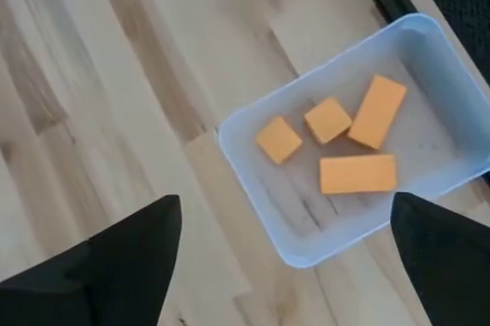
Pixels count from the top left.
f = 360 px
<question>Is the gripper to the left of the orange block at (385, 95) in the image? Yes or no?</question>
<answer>Yes.</answer>
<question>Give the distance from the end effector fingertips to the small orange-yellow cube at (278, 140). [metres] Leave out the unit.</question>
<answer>0.201</answer>
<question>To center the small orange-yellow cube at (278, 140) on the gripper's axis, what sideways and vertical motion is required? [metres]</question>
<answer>0.012 right, then 0.046 down</answer>
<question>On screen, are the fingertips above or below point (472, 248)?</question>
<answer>Above.</answer>
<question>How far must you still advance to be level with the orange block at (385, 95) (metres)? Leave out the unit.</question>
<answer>0.212</answer>
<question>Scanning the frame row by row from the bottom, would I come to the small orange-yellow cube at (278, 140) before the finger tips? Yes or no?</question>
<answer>No.</answer>
